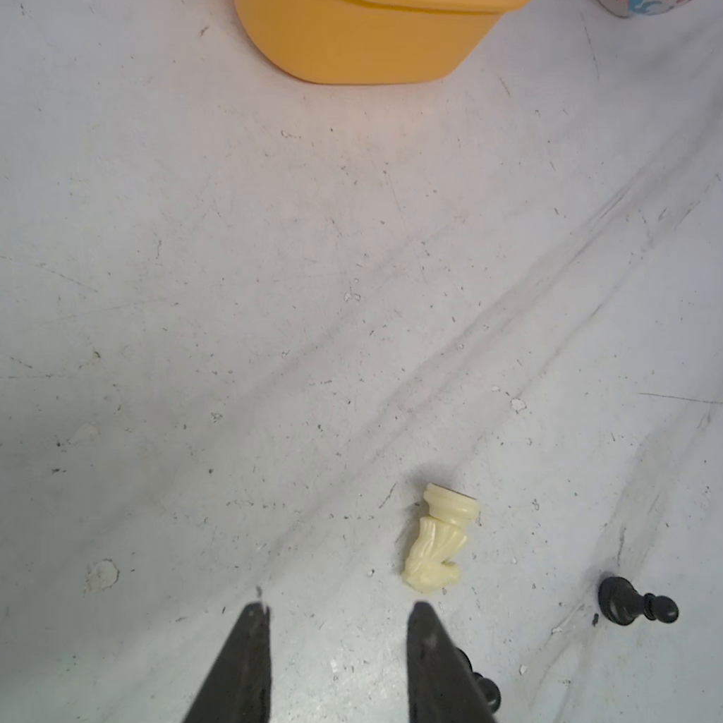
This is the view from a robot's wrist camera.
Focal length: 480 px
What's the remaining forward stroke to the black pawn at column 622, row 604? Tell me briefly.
Roughly 9.4 centimeters ahead of the tips.
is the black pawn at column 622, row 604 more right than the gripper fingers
yes
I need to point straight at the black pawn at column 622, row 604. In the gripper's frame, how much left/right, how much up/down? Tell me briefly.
Move 14.3 centimeters to the right and 11.9 centimeters down.
